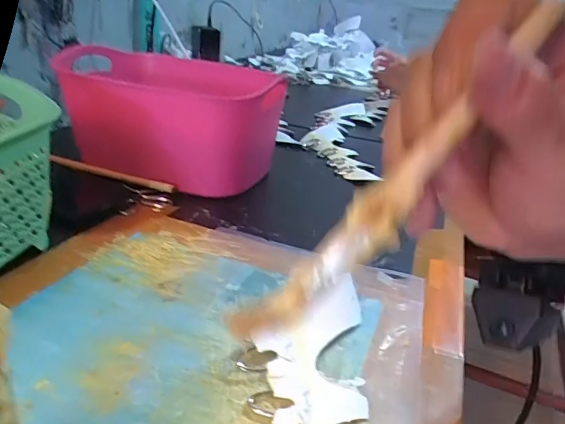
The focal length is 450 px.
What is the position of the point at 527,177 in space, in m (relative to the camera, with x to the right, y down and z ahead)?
(0.088, -0.012, 0.162)

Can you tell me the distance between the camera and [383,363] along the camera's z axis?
12.29 inches

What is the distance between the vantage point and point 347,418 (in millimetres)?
266

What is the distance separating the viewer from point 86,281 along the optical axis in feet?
1.18

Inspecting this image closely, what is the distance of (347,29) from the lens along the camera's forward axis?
2.21m

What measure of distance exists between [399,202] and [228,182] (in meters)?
0.39

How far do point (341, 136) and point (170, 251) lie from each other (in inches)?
19.91

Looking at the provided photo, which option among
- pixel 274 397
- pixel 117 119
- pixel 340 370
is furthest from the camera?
pixel 117 119

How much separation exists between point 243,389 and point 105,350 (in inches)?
3.76

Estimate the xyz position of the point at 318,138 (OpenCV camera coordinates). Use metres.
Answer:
(0.062, -0.125, 0.771)

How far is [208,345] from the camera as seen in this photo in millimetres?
310

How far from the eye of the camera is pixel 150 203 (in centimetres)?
50.3

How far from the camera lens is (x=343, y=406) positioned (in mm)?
273

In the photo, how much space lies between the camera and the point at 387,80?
1.43 metres

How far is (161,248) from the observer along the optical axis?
41.7 cm

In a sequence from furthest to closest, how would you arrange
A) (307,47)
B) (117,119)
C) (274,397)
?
1. (307,47)
2. (117,119)
3. (274,397)

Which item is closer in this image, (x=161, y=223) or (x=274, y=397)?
(x=274, y=397)

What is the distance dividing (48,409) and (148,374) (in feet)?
0.18

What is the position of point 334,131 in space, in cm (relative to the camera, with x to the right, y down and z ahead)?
(9.8, -15.2, 85.3)

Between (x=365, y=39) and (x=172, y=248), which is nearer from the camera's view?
(x=172, y=248)

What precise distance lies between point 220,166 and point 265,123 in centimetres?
8.9

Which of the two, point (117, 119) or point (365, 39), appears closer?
point (117, 119)

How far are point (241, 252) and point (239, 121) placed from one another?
143 millimetres
